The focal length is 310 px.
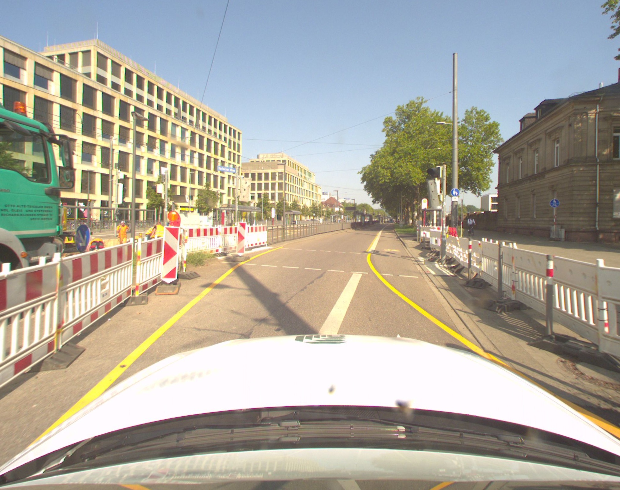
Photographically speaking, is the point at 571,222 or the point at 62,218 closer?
the point at 62,218

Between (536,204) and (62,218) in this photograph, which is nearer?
(62,218)

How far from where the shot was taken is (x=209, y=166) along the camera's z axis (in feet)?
218

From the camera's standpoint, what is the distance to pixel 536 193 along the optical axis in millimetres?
26080

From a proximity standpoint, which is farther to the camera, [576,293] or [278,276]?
[278,276]

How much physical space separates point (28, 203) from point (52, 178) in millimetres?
556

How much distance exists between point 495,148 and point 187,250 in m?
42.8

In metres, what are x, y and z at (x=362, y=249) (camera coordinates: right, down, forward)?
(2.94, 0.23, 17.24)

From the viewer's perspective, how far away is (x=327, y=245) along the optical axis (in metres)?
18.9

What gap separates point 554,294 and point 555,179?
81.6 feet

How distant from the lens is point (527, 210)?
27920mm

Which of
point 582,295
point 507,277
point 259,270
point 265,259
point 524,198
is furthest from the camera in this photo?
point 524,198

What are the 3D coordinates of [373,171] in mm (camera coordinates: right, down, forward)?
(8850, -10081, 41803)

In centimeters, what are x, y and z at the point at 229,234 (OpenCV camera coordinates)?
(-299, -40, 1156)

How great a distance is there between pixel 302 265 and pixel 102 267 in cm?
571

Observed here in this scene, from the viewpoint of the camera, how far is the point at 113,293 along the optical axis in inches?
181

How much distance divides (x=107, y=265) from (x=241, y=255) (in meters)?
3.81

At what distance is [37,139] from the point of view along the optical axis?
438 cm

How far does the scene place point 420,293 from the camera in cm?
694

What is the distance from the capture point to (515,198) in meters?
30.8

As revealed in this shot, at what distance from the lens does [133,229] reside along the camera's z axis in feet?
32.4

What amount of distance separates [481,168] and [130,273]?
4147 centimetres

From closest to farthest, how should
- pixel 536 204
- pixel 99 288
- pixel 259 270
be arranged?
pixel 99 288 < pixel 259 270 < pixel 536 204
